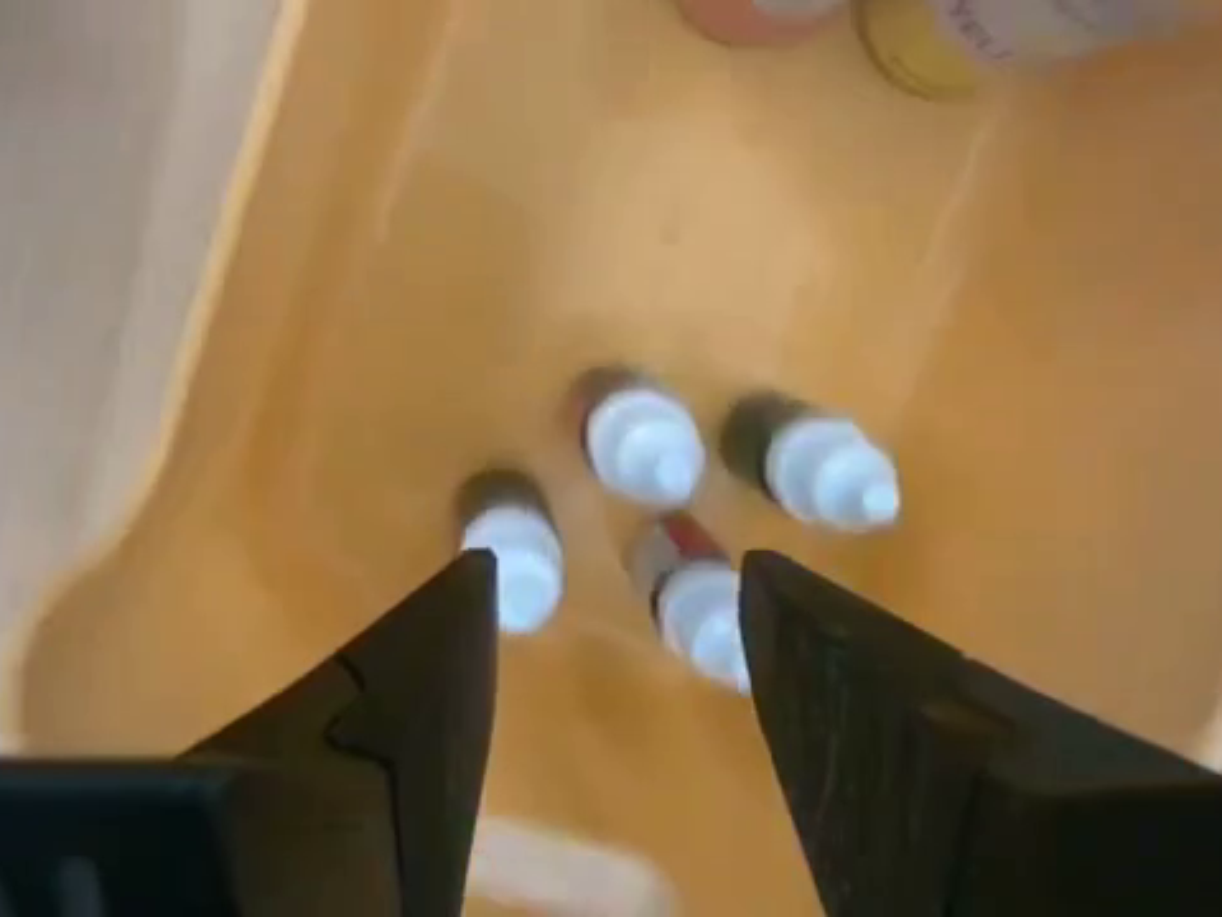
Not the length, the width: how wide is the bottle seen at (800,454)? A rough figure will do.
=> I'd estimate 2 centimetres.
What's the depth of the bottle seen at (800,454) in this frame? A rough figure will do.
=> It's roughly 15 centimetres from the lens.
